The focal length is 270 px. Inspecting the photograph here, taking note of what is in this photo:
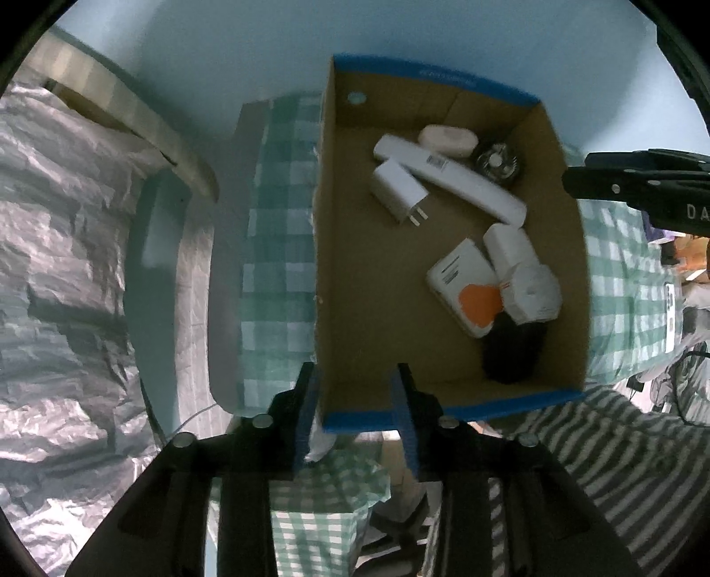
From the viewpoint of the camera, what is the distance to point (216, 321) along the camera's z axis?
26.5 centimetres

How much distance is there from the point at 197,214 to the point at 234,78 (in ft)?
1.37

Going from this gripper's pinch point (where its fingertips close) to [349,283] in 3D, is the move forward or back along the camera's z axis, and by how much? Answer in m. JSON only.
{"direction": "forward", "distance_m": 0.141}

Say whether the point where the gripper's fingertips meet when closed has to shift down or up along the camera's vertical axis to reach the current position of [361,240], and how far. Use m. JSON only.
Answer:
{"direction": "up", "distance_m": 0.095}

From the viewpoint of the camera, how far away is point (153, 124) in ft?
0.74

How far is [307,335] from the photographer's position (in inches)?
10.59

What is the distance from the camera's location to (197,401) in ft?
1.96

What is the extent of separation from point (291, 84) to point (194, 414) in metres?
0.73

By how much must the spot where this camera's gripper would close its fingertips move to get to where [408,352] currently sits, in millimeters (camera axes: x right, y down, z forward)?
(57, 19, 139)

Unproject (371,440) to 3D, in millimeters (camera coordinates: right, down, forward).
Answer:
(73, 527, 931)

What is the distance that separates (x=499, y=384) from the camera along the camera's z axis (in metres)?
0.24

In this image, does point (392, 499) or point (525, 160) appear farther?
point (392, 499)

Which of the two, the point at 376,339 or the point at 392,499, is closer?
the point at 376,339

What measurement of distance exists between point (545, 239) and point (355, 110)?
0.814 ft

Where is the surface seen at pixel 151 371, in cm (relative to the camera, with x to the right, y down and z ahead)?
(-41.3, 14.9, 43.9)

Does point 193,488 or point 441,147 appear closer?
point 193,488

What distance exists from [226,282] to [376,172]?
18.7 cm

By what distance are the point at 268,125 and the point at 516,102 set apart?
0.29m

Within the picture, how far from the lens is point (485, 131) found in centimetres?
26.2

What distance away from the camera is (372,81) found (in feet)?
0.67

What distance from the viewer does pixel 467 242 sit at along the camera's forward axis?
25.2 centimetres

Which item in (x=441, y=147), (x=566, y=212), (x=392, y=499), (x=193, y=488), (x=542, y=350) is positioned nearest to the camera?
(x=193, y=488)

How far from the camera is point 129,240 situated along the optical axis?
0.30m

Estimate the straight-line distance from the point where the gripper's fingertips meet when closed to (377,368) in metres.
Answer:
0.14

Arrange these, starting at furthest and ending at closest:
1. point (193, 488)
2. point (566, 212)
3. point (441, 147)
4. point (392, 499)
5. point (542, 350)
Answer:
1. point (392, 499)
2. point (441, 147)
3. point (542, 350)
4. point (566, 212)
5. point (193, 488)

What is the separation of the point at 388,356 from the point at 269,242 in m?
0.17

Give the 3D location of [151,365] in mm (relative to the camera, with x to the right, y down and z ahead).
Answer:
(-412, 135, 439)
